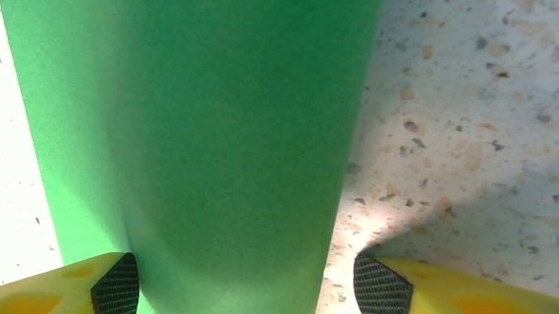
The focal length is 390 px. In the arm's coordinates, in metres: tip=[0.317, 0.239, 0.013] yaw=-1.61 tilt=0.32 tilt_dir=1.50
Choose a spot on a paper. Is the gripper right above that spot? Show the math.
Paper: at (225, 85)
Spot straight below the gripper: (251, 271)
Gap right in the picture ≈ -0.002 m
Gap up in the picture ≈ 0.049 m
Picture right, in the arm's axes = (cos(yaw), sin(yaw)) = (cos(-1.61), sin(-1.61)) = (-0.039, -0.999)
Picture up, in the arm's axes = (-sin(yaw), cos(yaw)) = (0.999, -0.039)
Move = gap right · picture right + gap up · picture up = -0.002 · (-0.039, -0.999) + 0.049 · (0.999, -0.039) = (0.049, 0.000) m
Goal = tip + move = (0.317, 0.239) + (0.049, 0.000) = (0.366, 0.239) m
Distance to move = √(0.049² + 0.000²) = 0.049 m
Lined up (within 0.02 m)? 0.049 ≥ 0.02, so no
